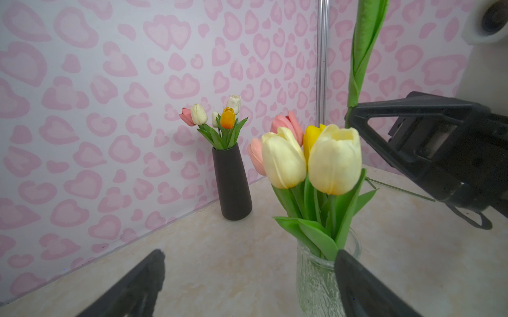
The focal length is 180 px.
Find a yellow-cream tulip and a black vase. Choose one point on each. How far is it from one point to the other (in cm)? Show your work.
Yellow-cream tulip: pixel (281, 150), depth ~ 12.9 cm
Black vase: pixel (235, 199), depth ~ 50.4 cm
Offset in the image plane ~ 12.9 cm
Depth offset = 50.4 - 12.9 = 37.5 cm
Distance = sqrt(offset in the image plane**2 + depth offset**2) = sqrt(12.9**2 + 37.5**2) = 39.7 cm
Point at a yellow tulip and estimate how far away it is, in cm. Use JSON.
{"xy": [336, 152], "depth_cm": 10.7}
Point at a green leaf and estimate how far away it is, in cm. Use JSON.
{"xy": [290, 223], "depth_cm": 14.9}
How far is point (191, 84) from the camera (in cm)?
53.4
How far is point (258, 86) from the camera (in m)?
0.65
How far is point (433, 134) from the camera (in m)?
0.15
